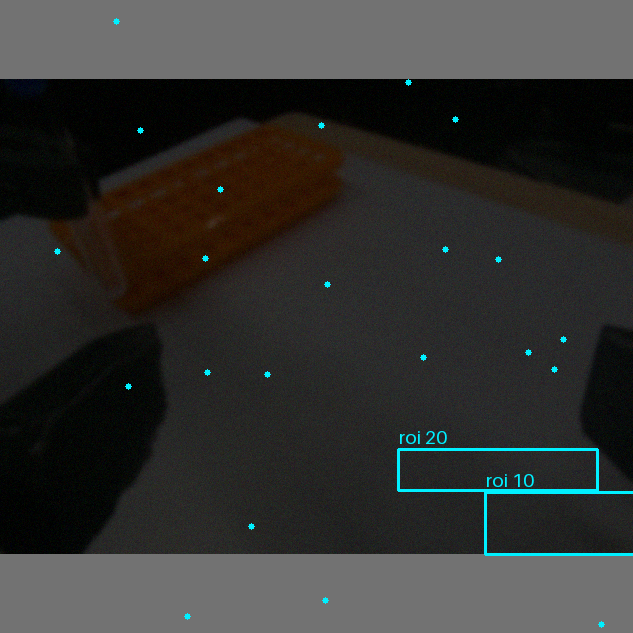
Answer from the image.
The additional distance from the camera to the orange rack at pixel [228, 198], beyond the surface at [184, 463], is 115 mm.
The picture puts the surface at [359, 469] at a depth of 233 mm.
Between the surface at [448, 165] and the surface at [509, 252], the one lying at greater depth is the surface at [448, 165].
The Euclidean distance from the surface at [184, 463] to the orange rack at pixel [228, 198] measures 216 mm.
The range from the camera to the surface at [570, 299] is 304 mm.
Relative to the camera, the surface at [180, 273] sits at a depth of 343 mm.
